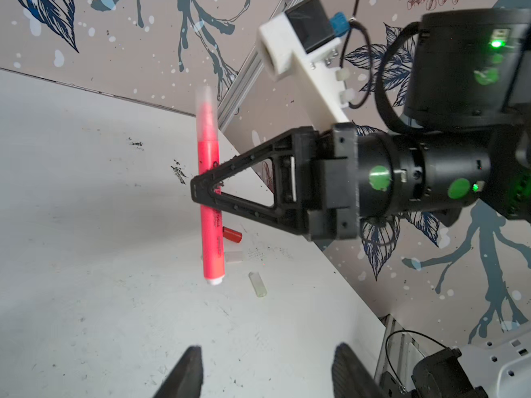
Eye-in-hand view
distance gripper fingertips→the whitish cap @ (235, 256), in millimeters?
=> about 376 millimeters
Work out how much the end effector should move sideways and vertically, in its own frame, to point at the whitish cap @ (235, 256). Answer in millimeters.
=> left: 49 millimeters and down: 201 millimeters
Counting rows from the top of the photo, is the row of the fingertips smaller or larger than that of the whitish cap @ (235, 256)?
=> larger
